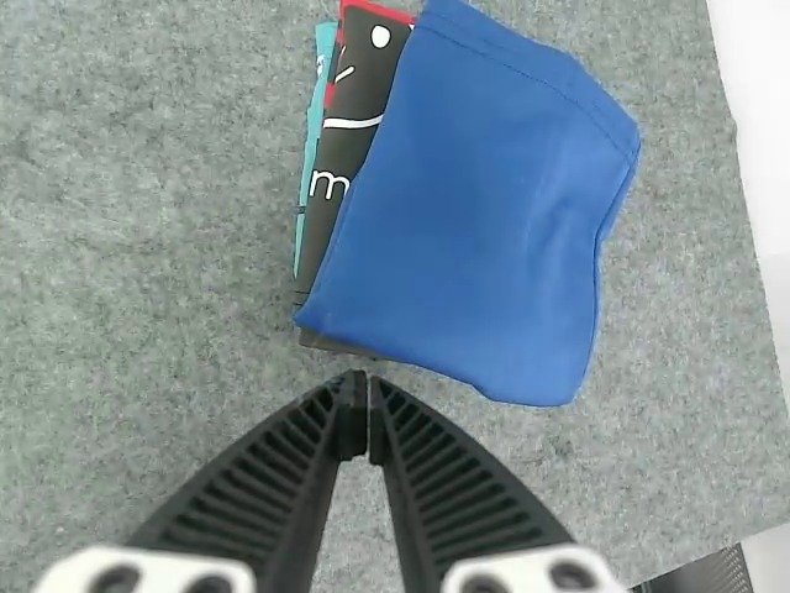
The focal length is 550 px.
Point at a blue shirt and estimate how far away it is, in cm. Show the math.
Position in the image: (482, 209)
Opposite edges: (431, 368), (559, 51)
Size in pixels = √((559 − 431)² + (368 − 51)²) = 342 px
Actual size ≈ 16.5 cm
Distance = focal length × actual size ÷ size in pixels = 550 × 16.5 ÷ 342 = 26.5 cm
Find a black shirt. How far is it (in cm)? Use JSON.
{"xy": [357, 100], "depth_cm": 27.8}
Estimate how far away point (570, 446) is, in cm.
36.1
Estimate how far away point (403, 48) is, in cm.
28.2
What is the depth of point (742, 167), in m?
0.419
